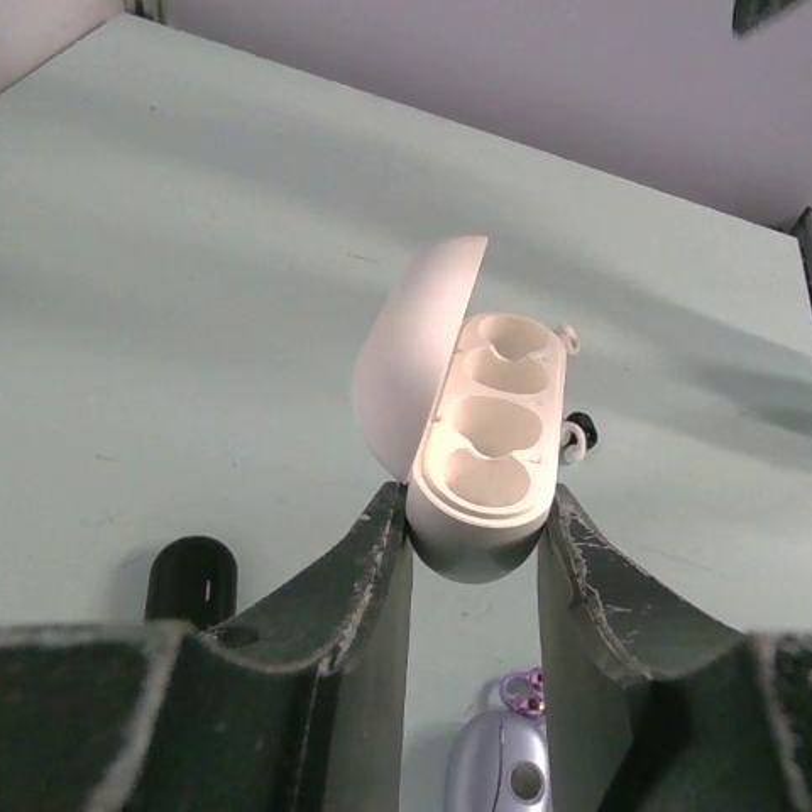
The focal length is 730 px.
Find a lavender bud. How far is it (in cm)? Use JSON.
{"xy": [523, 692], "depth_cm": 36.1}
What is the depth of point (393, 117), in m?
0.692
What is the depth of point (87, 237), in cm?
49.1
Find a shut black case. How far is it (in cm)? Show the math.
Position in the image: (190, 579)
Opposite edges: (150, 576), (235, 586)
Span in pixels = sqrt((235 - 150)^2 + (586 - 576)^2) = 86 px
True span ≈ 3.9 cm
Distance from the camera = focal length * true span / span in pixels = 730 * 3.9 / 86 = 33.1 cm
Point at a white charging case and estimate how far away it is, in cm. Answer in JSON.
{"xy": [486, 432], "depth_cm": 13.3}
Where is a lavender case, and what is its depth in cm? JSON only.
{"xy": [499, 777], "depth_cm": 31.4}
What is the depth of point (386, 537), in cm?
11.3
